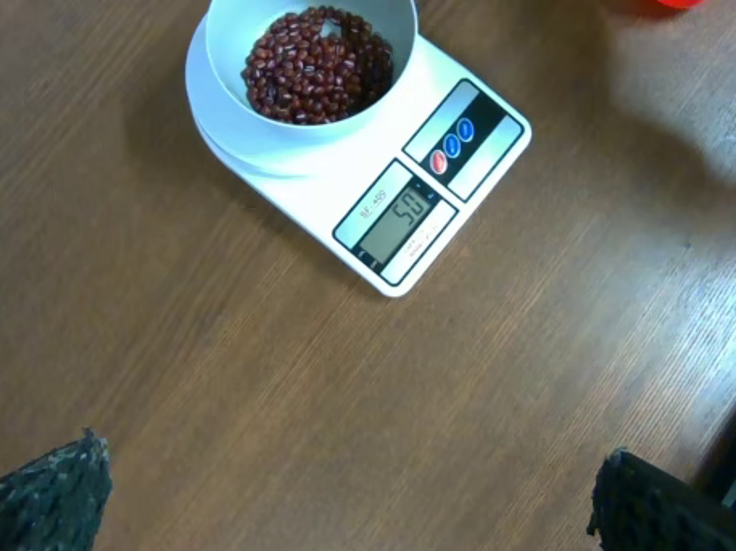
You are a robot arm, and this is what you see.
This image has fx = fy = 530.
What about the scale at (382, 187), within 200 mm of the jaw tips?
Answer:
Nope.
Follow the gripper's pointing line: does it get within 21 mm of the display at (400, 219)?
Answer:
Nope.
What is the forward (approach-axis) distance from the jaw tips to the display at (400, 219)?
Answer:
25.8 cm.
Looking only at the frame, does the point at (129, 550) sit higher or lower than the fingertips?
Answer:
Lower.
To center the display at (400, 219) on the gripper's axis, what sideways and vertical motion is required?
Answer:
2.6 cm right and 3.7 cm down.
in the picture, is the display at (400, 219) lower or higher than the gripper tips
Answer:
Higher.
